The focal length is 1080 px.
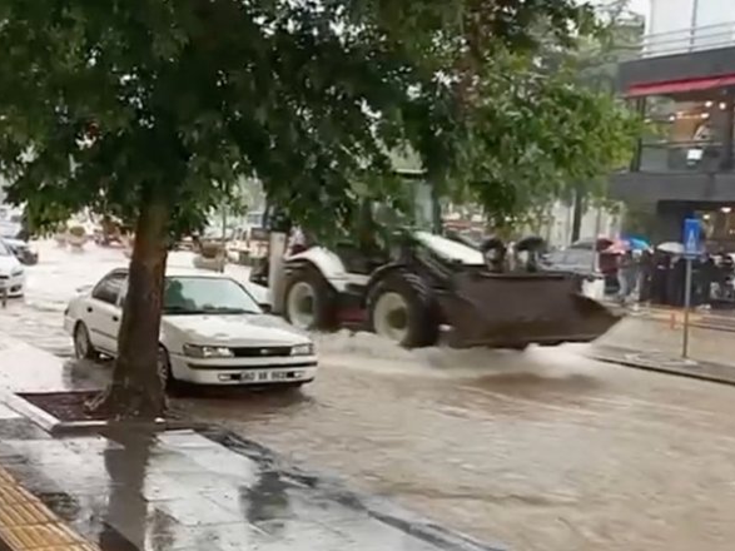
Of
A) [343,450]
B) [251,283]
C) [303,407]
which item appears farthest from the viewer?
[251,283]

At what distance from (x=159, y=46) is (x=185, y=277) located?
4414mm

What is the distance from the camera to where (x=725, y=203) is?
234 inches

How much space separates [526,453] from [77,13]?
4074 millimetres

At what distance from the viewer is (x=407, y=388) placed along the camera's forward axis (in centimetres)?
996

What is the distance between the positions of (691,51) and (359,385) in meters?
5.15

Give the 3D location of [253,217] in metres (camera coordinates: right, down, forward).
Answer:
(-0.78, -0.40, 7.43)

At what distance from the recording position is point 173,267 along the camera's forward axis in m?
8.62

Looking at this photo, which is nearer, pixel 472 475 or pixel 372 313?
pixel 472 475

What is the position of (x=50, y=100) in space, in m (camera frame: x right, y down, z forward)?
(-1.82, -1.00, 6.12)

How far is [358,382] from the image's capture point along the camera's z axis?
10.2 m

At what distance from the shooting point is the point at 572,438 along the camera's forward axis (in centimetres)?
796

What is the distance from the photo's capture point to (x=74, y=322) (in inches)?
421

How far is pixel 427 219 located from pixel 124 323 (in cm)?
223

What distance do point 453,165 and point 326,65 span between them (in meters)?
0.97

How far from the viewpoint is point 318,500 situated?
18.0 feet

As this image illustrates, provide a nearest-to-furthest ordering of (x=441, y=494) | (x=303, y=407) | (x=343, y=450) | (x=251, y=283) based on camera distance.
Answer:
(x=441, y=494) → (x=343, y=450) → (x=303, y=407) → (x=251, y=283)

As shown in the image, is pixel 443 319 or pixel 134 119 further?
pixel 443 319

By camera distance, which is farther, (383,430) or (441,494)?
(383,430)

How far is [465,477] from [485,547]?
1664 mm

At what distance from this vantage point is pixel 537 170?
660 cm

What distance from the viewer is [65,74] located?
6.00 m

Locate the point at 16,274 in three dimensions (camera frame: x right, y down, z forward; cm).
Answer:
(-535, -1, 1624)
